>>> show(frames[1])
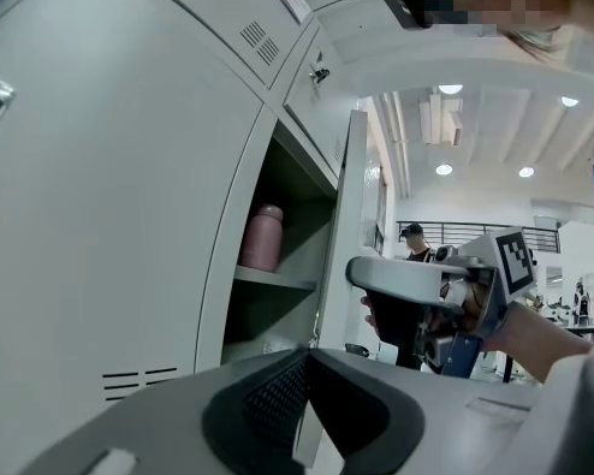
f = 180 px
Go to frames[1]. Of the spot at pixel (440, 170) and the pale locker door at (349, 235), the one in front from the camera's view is the pale locker door at (349, 235).
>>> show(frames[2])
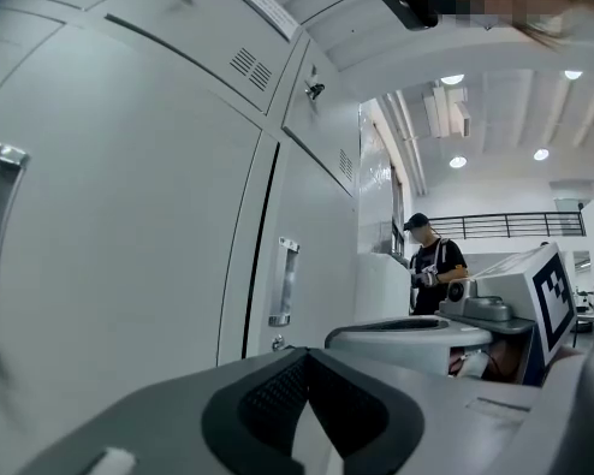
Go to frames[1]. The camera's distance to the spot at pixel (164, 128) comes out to 128 mm.
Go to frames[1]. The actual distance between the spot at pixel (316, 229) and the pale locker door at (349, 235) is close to 333 mm.
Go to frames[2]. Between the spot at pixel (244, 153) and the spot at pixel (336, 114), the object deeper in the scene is the spot at pixel (336, 114).
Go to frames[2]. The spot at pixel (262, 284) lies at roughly 217 mm from the camera.
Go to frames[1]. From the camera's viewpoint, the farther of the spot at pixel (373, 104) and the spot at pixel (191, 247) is the spot at pixel (373, 104).
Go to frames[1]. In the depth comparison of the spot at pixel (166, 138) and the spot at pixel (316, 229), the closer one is the spot at pixel (166, 138).
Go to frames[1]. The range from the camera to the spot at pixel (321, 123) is 354 mm.
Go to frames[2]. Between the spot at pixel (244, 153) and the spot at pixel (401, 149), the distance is 5831 mm.
